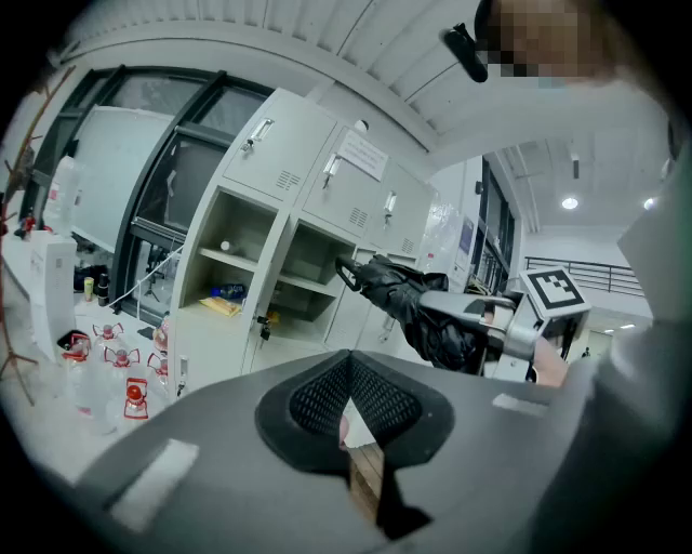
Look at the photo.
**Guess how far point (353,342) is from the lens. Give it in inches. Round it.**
Point (353,342) sits about 21 inches away.

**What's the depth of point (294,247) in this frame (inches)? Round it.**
Somewhere near 35 inches.

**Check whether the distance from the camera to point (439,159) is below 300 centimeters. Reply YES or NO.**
YES.

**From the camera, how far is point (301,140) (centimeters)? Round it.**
I'd say 47 centimeters.

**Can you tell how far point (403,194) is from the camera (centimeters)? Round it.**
I'd estimate 69 centimeters.

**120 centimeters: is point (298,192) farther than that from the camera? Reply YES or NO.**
NO.

